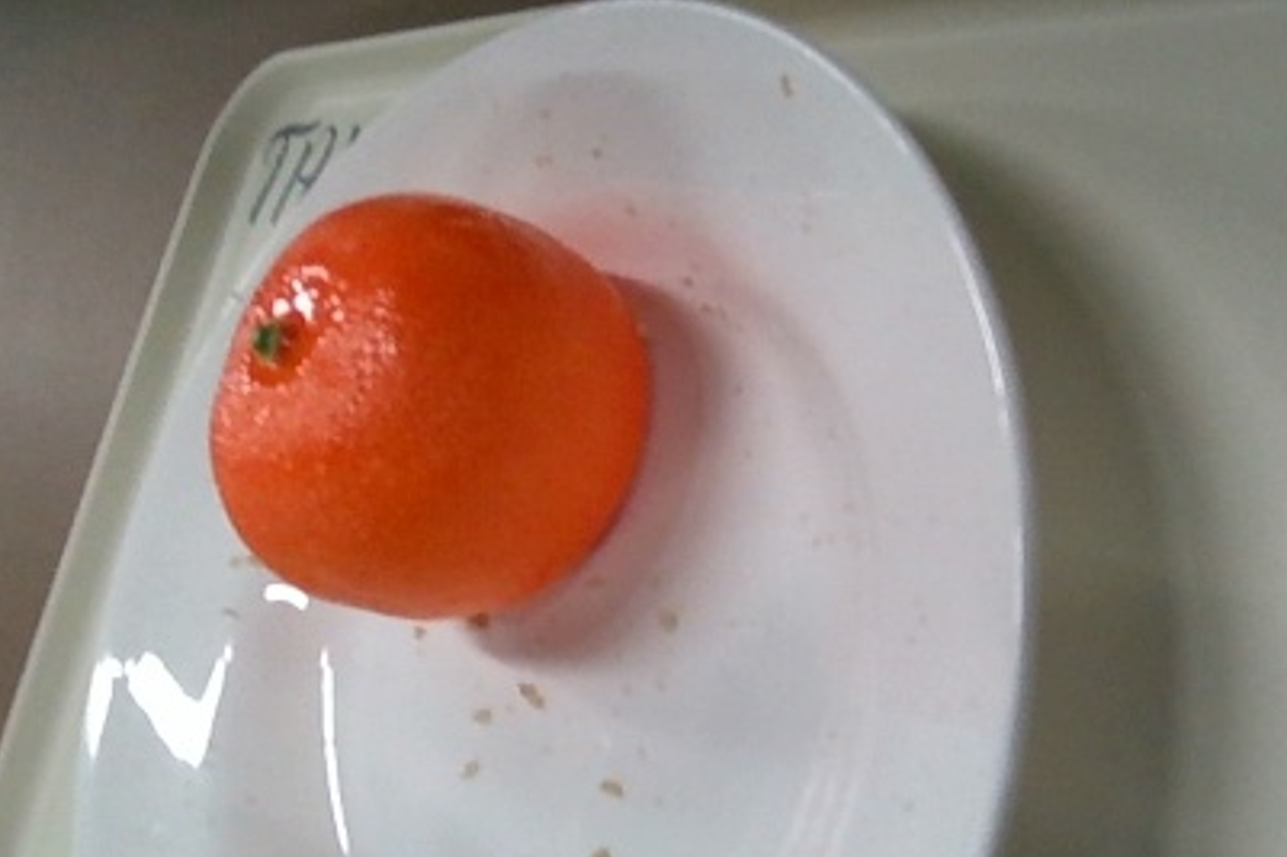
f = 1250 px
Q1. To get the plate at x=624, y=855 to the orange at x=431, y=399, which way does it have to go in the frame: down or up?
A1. up

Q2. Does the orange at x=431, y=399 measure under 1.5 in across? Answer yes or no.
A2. no

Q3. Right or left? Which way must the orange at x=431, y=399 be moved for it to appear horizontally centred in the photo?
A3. right

